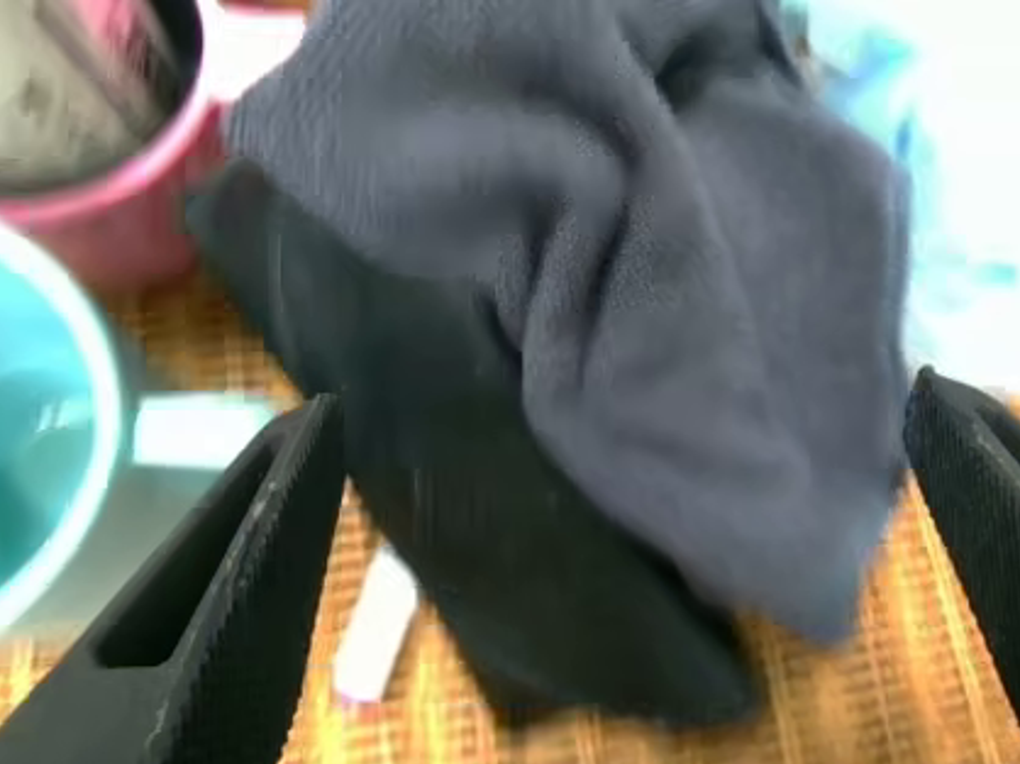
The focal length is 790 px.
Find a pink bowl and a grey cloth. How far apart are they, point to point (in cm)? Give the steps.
Pink bowl: pixel (106, 220), depth: about 18.1 cm
Grey cloth: pixel (579, 154), depth: about 12.5 cm
Offset in the image plane: about 10.8 cm
Depth offset = 18.1 - 12.5 = 5.6 cm
Total distance = sqrt(offset in the image plane^2 + depth offset^2) = sqrt(10.8^2 + 5.6^2) = 12.2 cm
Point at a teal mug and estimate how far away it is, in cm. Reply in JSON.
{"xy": [3, 472], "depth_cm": 20.9}
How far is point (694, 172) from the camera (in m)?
0.13
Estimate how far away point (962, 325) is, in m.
0.15
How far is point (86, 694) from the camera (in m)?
0.07
